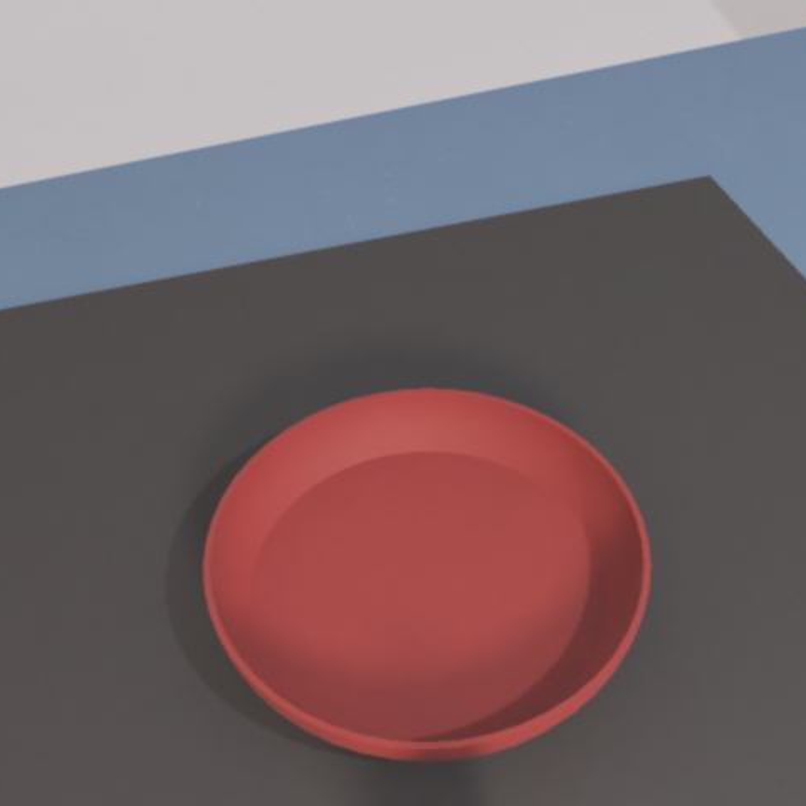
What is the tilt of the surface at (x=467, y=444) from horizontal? 51 degrees
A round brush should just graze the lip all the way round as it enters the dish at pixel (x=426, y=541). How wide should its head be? 5in
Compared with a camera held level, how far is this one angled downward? 45 degrees
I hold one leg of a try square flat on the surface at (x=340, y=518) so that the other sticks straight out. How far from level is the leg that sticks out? 90 degrees
